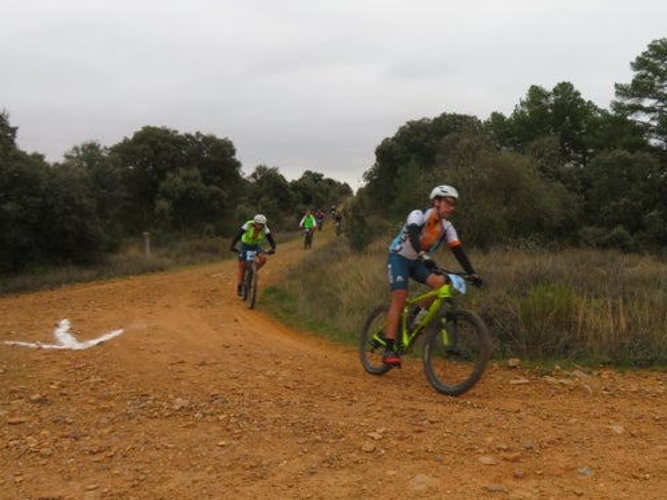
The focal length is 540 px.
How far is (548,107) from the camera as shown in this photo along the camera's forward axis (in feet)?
130

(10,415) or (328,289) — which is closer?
(10,415)

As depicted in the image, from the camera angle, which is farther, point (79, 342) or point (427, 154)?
point (427, 154)

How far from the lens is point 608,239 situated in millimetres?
23298

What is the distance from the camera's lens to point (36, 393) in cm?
540

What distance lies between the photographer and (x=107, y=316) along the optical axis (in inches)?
384

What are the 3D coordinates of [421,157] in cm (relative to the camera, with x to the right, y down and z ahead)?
(641, -671, 3863)

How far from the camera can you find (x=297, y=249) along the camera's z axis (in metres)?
24.8

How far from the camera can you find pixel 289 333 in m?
9.11

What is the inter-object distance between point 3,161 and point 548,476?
22.5 meters

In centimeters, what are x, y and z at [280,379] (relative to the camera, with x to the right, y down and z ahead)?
(-57, 140, 589)

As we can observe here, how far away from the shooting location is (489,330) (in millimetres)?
6980

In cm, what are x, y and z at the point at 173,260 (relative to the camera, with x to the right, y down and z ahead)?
(-659, 42, 2272)

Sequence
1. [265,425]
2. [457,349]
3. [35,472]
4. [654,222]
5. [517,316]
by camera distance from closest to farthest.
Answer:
[35,472] < [265,425] < [457,349] < [517,316] < [654,222]

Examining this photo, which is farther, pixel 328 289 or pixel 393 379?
pixel 328 289

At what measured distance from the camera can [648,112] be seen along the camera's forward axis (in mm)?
35186

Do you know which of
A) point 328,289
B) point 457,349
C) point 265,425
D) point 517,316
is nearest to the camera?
point 265,425

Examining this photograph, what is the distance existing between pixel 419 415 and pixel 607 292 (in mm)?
4274

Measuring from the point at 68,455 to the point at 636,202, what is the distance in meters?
26.9

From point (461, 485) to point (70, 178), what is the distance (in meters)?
22.3

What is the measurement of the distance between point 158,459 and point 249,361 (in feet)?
9.03

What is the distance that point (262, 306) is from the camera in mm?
11532

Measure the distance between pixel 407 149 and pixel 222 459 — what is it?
37.2m
